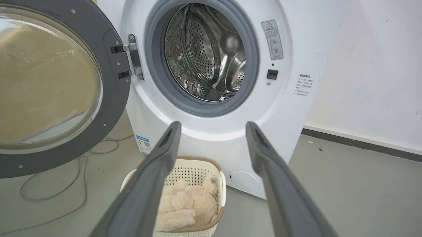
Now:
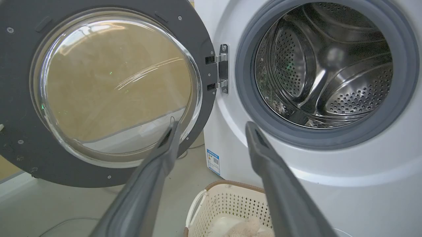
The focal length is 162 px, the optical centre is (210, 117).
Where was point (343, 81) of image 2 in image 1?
[239, 63]
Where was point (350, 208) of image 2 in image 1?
[242, 153]
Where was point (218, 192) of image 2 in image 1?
hidden
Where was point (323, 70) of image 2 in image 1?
[225, 55]
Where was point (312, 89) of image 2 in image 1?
[221, 71]
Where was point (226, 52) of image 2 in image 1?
[134, 42]
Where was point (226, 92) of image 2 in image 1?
[142, 79]
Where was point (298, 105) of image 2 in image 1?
[213, 86]
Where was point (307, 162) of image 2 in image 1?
[212, 127]
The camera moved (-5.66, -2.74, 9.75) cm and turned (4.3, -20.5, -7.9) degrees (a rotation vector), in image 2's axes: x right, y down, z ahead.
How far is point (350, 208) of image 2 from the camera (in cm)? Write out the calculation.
Match in image 1: (242, 153)
Lens distortion: too large to triangulate
Depth by eye ≈ 34.5 cm
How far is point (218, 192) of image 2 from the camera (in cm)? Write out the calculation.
Match in image 1: hidden, so can't triangulate
Depth by eye ≈ 52.6 cm
